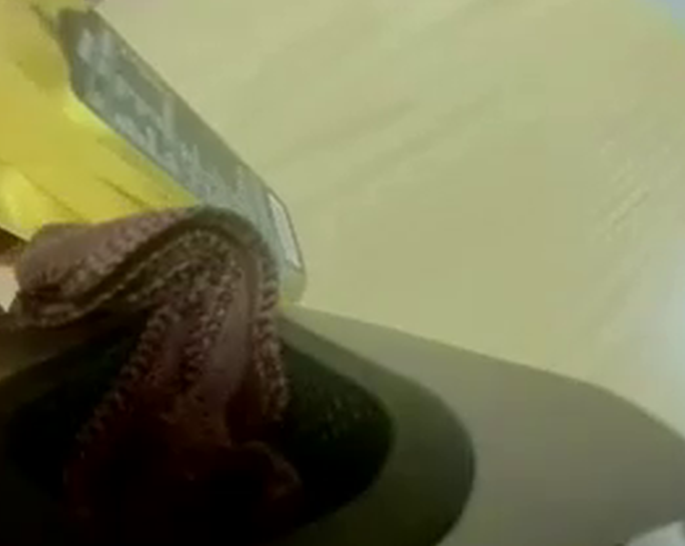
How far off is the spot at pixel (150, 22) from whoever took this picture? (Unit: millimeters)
270 millimeters.
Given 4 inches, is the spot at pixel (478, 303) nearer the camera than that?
No.
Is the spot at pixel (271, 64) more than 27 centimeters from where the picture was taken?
No.
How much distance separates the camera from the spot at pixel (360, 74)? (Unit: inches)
7.1 inches.
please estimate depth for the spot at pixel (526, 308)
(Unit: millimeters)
135 millimeters.
